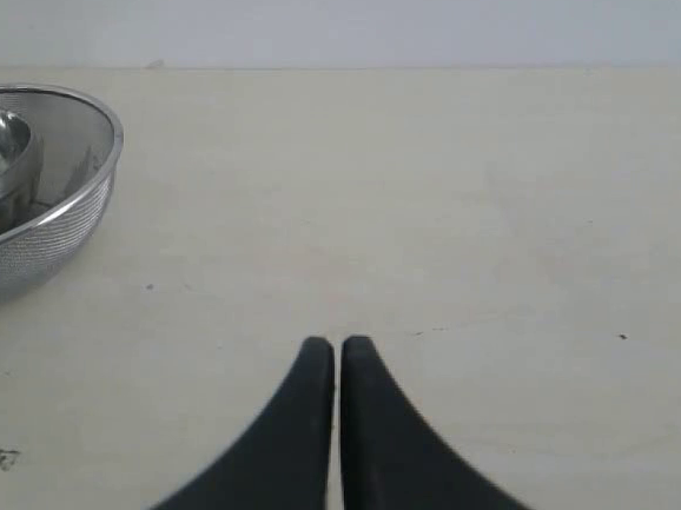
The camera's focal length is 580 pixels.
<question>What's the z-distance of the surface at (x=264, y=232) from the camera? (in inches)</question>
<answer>Roughly 16.1 in from the viewpoint.</answer>
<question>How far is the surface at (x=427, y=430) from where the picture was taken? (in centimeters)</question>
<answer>Looks like 8.2 cm.</answer>
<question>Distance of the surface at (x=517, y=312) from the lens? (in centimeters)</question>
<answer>34.3 cm.</answer>
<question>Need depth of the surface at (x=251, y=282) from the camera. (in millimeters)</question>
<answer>The depth is 370 mm.</answer>
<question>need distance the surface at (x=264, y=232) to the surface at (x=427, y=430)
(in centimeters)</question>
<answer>About 33.7 cm, straight-line.</answer>
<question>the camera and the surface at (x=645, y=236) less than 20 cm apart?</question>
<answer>no</answer>
